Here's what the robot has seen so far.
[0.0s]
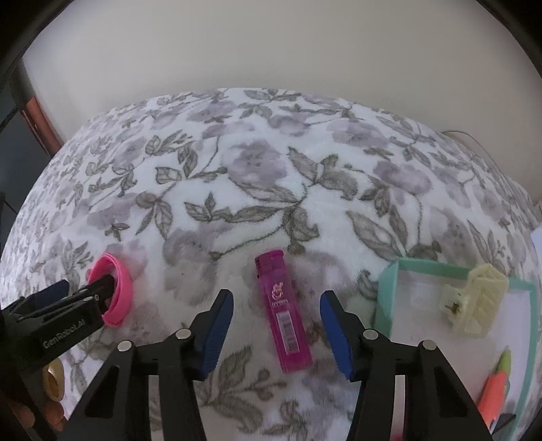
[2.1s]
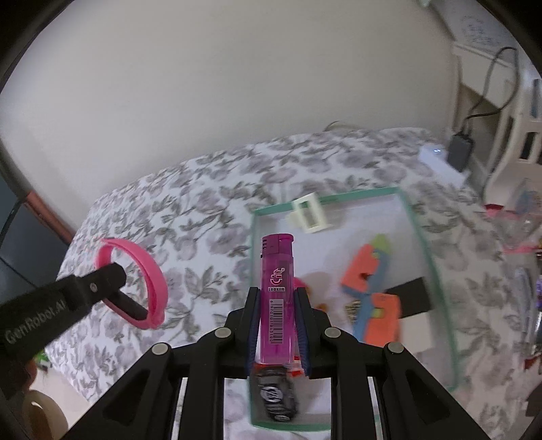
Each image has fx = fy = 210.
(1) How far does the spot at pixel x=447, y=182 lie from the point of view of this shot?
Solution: about 287 mm
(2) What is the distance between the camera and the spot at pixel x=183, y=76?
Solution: about 367 mm
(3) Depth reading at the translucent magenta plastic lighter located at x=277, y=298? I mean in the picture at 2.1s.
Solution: about 115 mm
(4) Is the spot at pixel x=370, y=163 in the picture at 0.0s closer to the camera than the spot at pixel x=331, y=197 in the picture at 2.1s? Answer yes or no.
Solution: yes
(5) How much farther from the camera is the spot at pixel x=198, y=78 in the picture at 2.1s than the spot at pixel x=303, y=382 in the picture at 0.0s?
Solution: 268 mm
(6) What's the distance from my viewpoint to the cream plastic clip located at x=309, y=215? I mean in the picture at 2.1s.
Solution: about 289 mm
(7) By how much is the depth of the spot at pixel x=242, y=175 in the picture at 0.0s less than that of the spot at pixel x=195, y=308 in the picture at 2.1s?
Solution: 92 mm
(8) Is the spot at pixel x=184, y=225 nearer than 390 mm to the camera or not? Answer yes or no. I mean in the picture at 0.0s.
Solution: yes
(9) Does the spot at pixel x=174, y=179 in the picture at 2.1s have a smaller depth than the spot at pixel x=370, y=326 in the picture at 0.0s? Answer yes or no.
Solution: no
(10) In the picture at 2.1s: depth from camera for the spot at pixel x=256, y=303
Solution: about 102 mm
